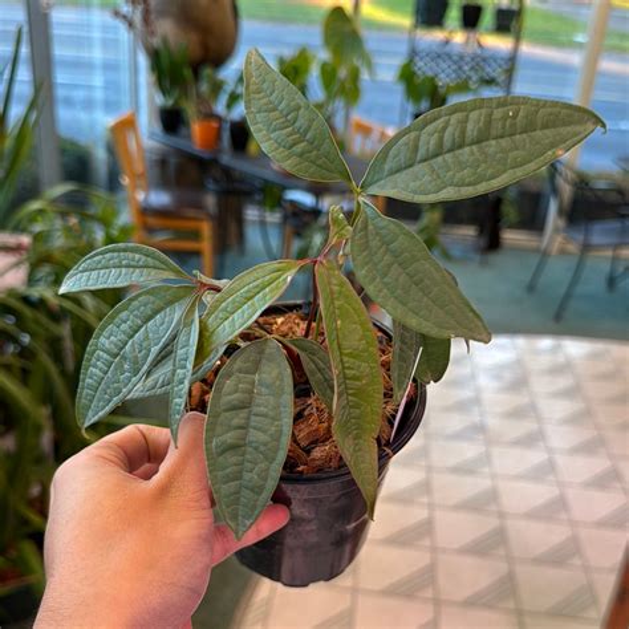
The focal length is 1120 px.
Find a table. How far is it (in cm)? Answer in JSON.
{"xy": [260, 167], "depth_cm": 439.7}
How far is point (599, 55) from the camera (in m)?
5.341
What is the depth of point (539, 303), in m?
4.964
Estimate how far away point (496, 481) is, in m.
2.796
